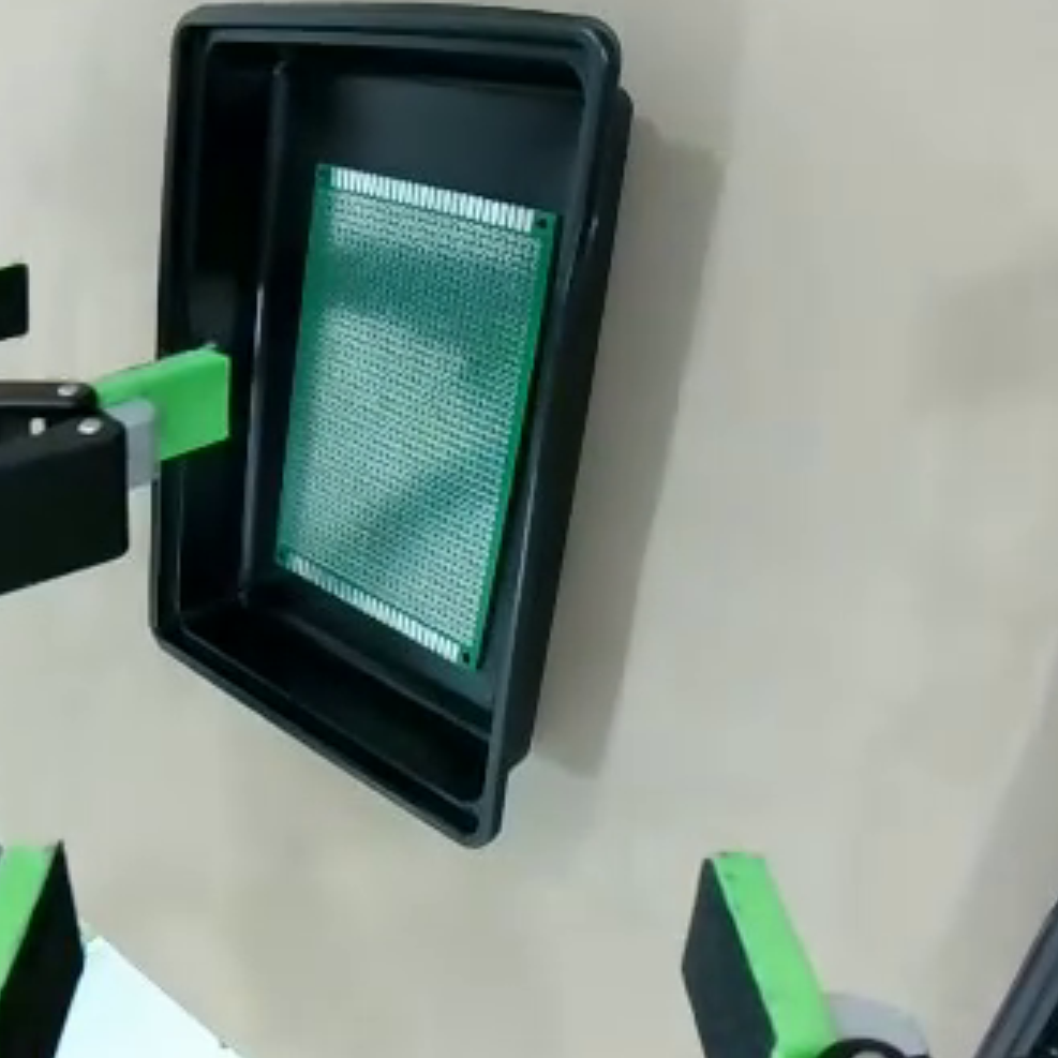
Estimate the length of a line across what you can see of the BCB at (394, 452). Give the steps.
Actual span: about 12.1 cm
Opposite edges: (366, 615), (440, 187)
Apparent span = sqrt((440 - 366)^2 + (615 - 187)^2) = 434 px
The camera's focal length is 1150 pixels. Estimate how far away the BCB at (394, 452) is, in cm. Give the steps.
Depth = focal length * actual span / apparent span = 1150 * 12.1 / 434 = 32.1 cm
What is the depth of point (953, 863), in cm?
22.1
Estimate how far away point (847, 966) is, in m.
0.243
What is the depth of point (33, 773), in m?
0.506
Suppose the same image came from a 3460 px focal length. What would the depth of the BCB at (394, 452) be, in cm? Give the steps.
Depth = focal length * actual span / apparent span = 3460 * 12.1 / 434 = 96.5 cm
